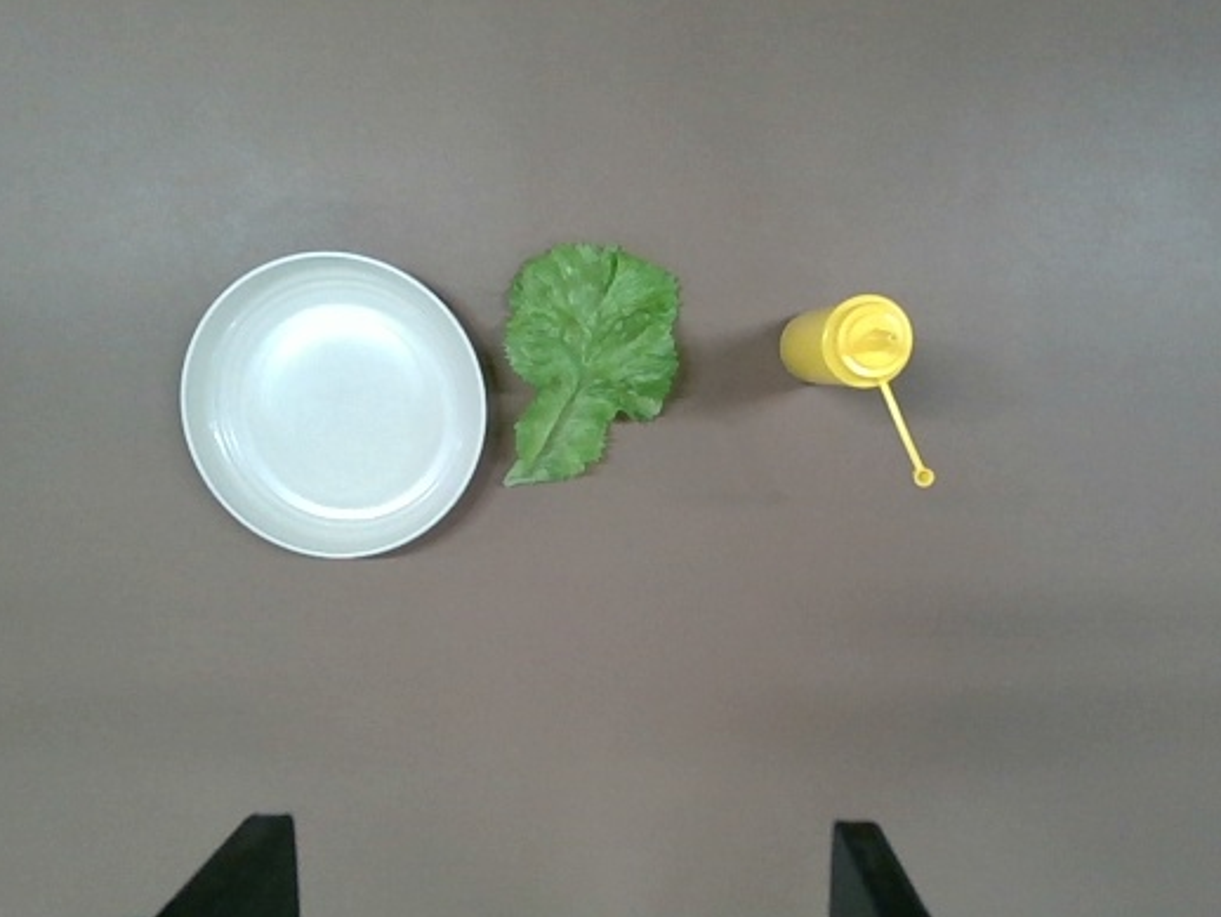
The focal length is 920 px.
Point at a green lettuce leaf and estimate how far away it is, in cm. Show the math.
Position in the image: (592, 307)
Opposite edges: (591, 246), (591, 465)
Size in the image = 465 - 246 = 219 px
True size ~ 14.2 cm
Distance = focal length * true size / size in the image = 920 * 14.2 / 219 = 59.7 cm
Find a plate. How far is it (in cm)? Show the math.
Position in the image: (331, 375)
Opposite edges: (333, 253), (333, 557)
Size in the image = 557 - 253 = 304 px
True size ~ 19.9 cm
Distance = focal length * true size / size in the image = 920 * 19.9 / 304 = 60.2 cm
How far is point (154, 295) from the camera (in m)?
0.60
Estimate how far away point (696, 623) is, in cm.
64.1
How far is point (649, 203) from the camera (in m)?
0.60
